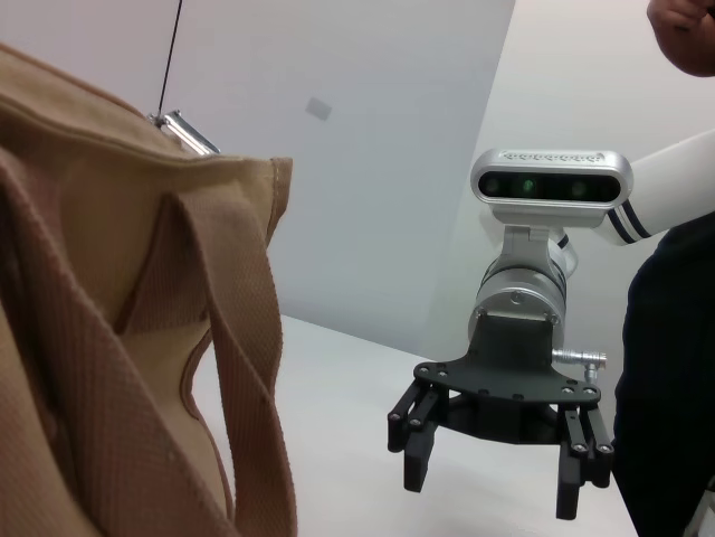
Looking at the point at (543, 303) and the point at (194, 92), the one further back is the point at (194, 92).
Of the point at (508, 110) and the point at (306, 20), the lower depth value goes to the point at (306, 20).
The point at (399, 273) sits eighty-three centimetres from the camera.
Along the camera's viewing axis, the point at (531, 229) is forty-eight centimetres out.
The distance from the point at (508, 110) to the point at (531, 229) is one hundred centimetres.
Relative to the camera, the point at (380, 436) sits at a depth of fifty-one centimetres.
The distance separating the point at (399, 273) and the point at (194, 92) is roughly thirty-three centimetres.
